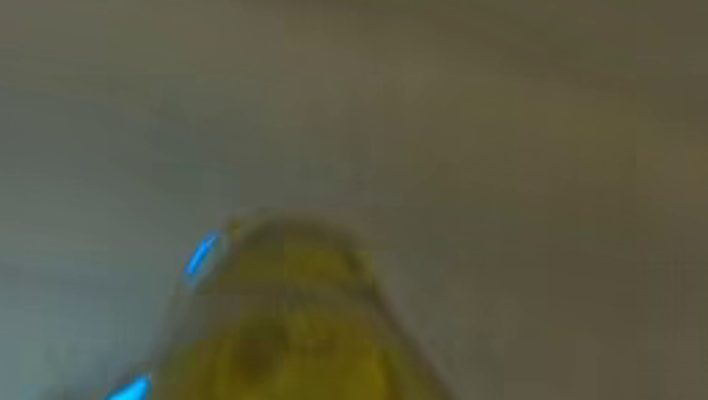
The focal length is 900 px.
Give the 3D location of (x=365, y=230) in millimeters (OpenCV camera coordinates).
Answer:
(4, 14, 415)

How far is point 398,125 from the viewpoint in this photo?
447 millimetres

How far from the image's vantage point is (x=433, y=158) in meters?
0.45

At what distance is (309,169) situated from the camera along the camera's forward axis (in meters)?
0.41

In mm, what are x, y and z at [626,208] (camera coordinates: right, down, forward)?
(144, 5, 492)

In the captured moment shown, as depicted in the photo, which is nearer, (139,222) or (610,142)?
(139,222)

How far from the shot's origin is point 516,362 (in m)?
0.42

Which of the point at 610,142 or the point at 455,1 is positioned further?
the point at 610,142

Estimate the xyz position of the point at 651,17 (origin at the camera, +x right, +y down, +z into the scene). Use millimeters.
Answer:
(151, -93, 474)

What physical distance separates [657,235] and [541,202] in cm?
7.3

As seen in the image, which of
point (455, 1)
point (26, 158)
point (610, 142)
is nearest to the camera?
point (26, 158)

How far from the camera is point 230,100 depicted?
1.348 feet

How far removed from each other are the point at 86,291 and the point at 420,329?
0.15 meters

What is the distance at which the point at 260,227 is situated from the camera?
0.39m

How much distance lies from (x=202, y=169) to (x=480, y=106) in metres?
0.16

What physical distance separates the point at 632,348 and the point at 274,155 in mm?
204

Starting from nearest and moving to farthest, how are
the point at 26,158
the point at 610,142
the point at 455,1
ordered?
1. the point at 26,158
2. the point at 455,1
3. the point at 610,142

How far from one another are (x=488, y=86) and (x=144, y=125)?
19.0 centimetres

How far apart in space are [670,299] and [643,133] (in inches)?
3.80

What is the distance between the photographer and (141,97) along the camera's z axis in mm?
392

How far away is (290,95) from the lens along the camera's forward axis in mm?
426

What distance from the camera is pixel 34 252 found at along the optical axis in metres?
0.34
